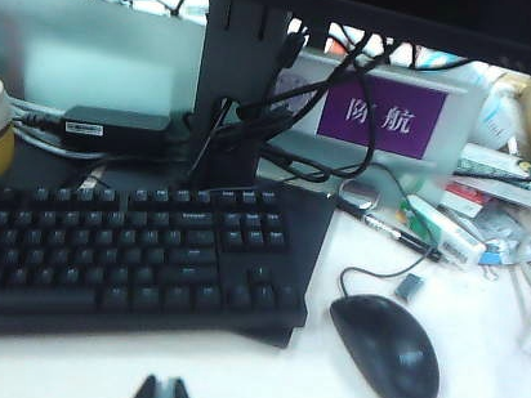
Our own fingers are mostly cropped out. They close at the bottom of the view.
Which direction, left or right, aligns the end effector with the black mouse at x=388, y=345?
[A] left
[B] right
B
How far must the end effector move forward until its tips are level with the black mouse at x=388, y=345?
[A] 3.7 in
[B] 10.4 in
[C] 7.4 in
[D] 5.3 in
B
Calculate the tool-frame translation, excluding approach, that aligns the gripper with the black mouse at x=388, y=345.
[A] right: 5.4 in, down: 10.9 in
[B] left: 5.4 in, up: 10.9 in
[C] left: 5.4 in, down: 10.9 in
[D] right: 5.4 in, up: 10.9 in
A
